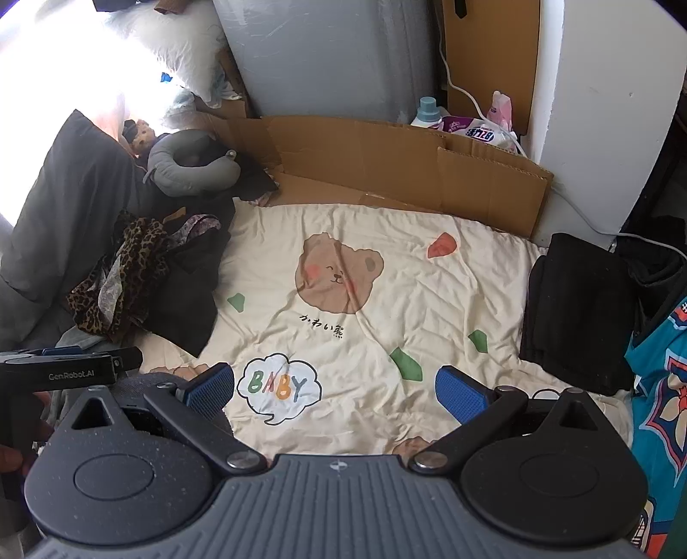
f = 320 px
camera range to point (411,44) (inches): 22.9
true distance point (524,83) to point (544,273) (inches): 20.8
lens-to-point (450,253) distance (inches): 26.8
